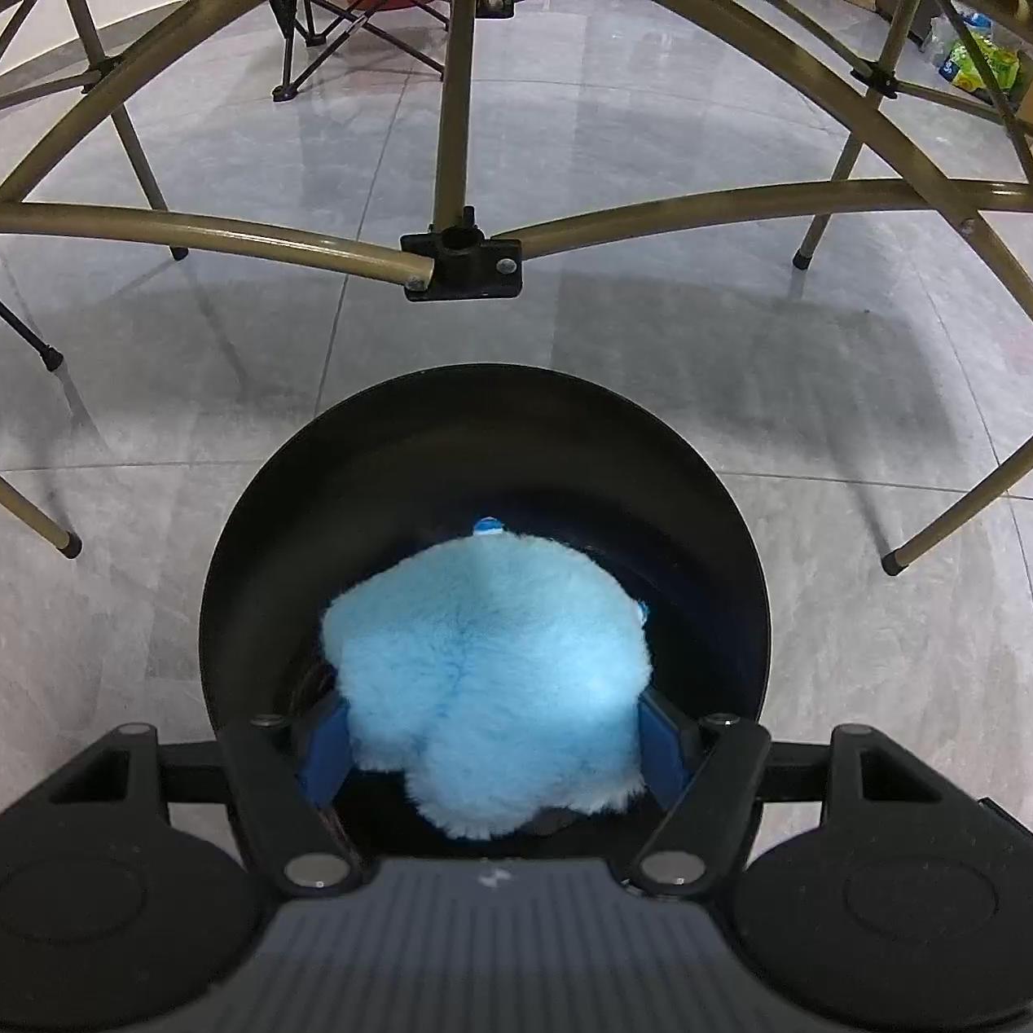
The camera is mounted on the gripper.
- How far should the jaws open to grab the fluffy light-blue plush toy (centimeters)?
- 7.2 cm.
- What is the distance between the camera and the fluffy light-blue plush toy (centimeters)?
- 12.9 cm.
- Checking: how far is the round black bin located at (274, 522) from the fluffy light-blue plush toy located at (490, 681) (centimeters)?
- 15.5 cm.
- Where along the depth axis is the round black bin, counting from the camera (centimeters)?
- 24.6 cm.
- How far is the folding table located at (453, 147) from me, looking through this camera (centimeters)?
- 23.7 cm.
